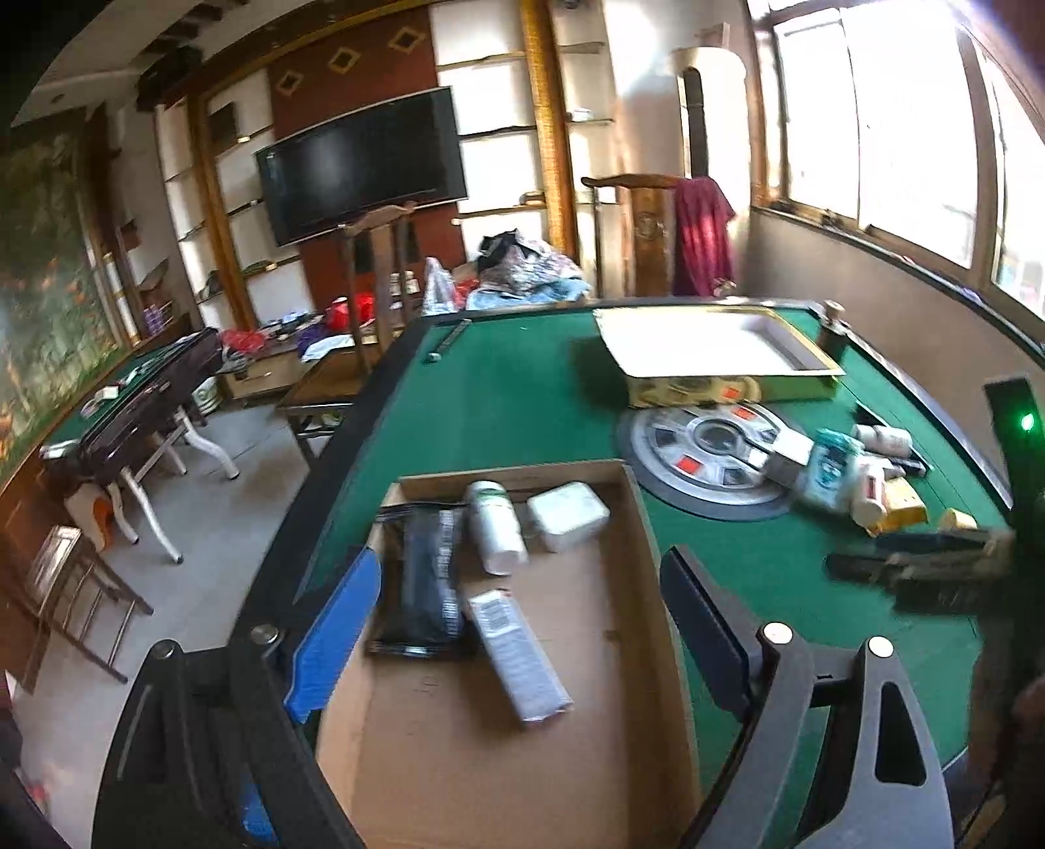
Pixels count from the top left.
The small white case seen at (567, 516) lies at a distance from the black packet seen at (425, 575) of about 11.6cm.
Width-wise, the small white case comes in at 5.7cm.
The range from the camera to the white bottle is 28.9cm.
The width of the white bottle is 3.9cm.
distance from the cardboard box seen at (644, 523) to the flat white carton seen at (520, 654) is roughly 12.6cm
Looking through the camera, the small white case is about 30.4cm away.
